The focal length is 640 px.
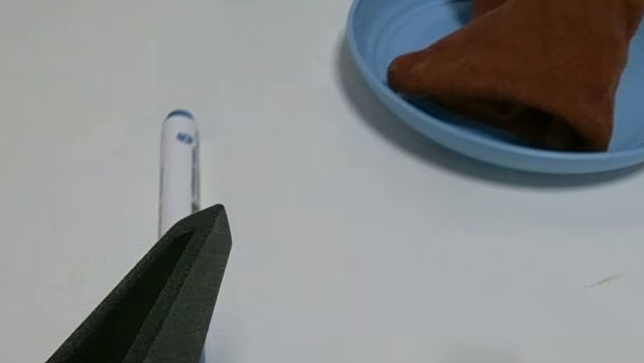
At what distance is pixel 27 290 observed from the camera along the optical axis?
0.863 ft

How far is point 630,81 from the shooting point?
0.35 m

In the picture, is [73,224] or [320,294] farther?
[73,224]

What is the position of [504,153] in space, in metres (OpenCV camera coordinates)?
(0.081, -0.013, 0.279)

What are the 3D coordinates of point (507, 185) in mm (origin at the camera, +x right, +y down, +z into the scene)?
(89, 2, 299)

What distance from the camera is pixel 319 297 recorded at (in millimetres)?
255

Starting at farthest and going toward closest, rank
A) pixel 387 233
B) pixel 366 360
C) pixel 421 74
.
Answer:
1. pixel 421 74
2. pixel 387 233
3. pixel 366 360

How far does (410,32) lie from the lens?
0.38 meters

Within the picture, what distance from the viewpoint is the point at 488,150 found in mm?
282

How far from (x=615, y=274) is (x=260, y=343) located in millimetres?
151

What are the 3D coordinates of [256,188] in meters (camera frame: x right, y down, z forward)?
(-0.028, 0.004, 0.300)

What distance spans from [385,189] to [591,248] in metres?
0.10

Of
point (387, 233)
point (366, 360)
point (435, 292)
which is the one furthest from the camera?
point (387, 233)

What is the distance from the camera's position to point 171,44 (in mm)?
387

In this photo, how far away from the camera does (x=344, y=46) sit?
1.258 ft

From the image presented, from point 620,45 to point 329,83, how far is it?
0.496 feet

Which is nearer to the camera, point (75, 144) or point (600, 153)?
point (600, 153)

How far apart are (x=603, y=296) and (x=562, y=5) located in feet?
0.48

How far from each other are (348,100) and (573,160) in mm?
126

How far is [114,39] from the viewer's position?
0.39m

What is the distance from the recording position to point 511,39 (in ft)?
1.00

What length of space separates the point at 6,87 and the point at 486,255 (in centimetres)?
25.9

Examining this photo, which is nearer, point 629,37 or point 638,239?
point 638,239
